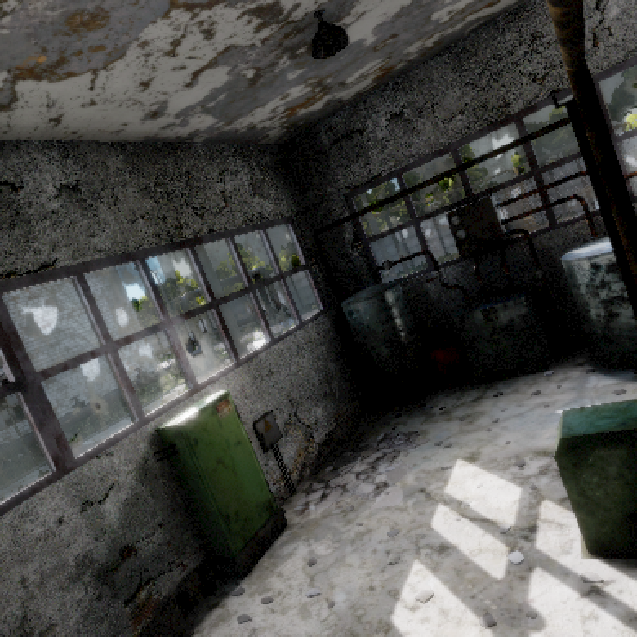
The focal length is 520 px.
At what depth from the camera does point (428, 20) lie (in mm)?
9447

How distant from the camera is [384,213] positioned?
1555 cm

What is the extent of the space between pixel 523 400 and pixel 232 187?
7.09 m

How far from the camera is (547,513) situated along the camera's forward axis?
6.64 m

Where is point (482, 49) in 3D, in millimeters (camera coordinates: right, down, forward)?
(3169, -5351, 11295)

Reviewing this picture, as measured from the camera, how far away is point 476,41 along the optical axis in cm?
1130

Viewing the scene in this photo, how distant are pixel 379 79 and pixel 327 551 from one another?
9439mm

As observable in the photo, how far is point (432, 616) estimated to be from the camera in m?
5.51

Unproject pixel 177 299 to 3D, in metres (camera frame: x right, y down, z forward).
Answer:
(-10.64, -1.33, 37.65)

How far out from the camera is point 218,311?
9426mm

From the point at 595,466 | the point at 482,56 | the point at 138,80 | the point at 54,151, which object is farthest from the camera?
the point at 482,56

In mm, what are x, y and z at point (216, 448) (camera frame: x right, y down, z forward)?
(-1580, 1972, 7661)

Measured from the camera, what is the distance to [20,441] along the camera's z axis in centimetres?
2378

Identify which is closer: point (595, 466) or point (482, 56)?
point (595, 466)

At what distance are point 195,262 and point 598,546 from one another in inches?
278

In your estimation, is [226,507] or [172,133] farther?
[172,133]

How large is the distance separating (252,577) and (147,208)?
6031mm

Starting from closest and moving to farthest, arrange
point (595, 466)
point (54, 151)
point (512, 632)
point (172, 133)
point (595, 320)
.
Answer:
1. point (512, 632)
2. point (595, 466)
3. point (54, 151)
4. point (172, 133)
5. point (595, 320)

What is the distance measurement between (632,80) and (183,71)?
144ft

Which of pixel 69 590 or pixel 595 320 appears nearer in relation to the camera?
pixel 69 590

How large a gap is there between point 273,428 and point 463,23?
834 centimetres

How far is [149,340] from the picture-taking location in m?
62.0

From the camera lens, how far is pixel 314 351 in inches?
468
